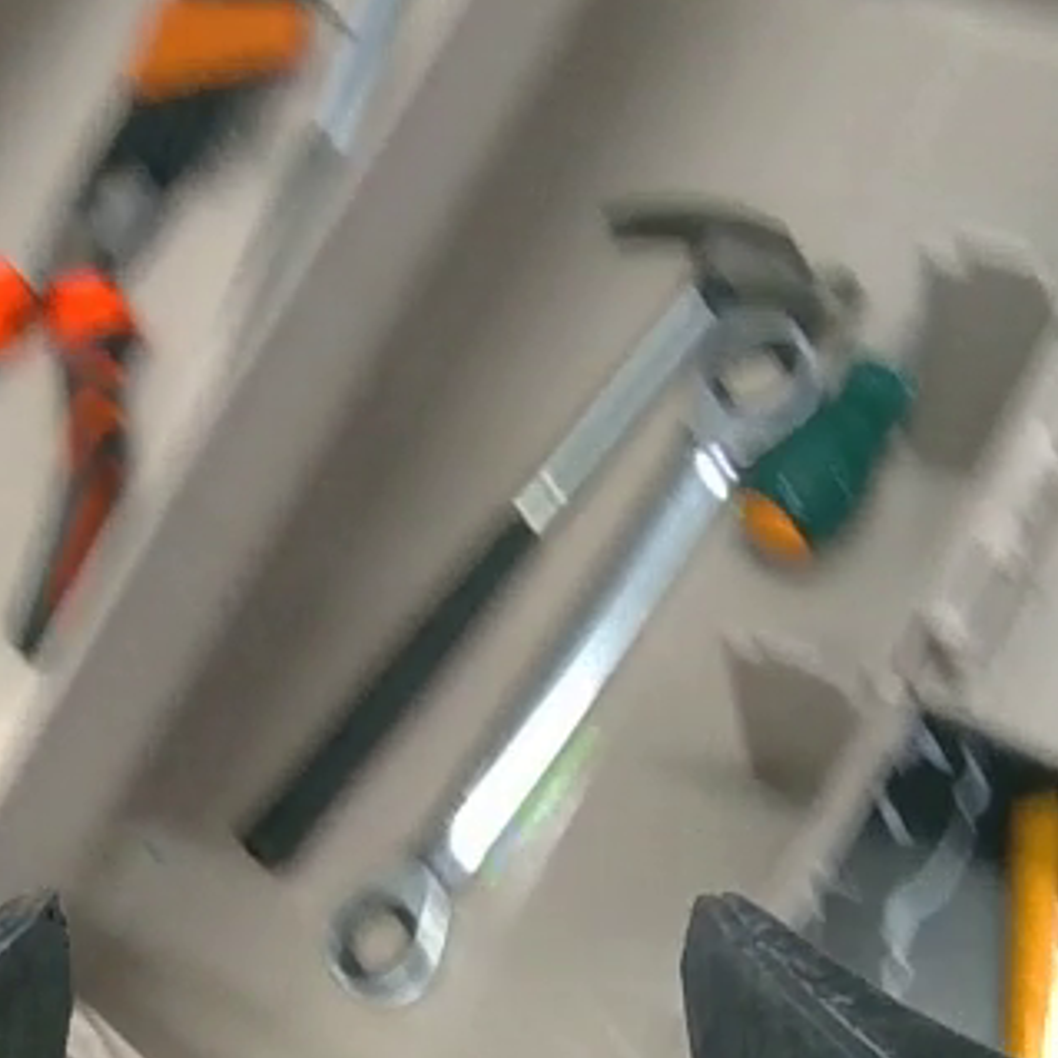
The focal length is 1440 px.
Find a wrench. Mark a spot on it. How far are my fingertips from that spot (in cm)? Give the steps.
Where the fingertips would meet: pixel (314, 911), depth ≈ 14.9 cm
Wrench: pixel (393, 923), depth ≈ 41.5 cm
Ahead = object depth - fingertip depth = 41.5 - 14.9 = 26.6 cm
Right of the fingertips ≈ 0.9 cm
Down from the fingertips ≈ 3.5 cm
Straight-line distance = sqrt(ahead^2 + right^2 + down^2) = sqrt(26.6^2 + 0.9^2 + 3.5^2) = 26.8 cm
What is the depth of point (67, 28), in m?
0.38
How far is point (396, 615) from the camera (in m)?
0.44
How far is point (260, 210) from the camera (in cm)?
35.3
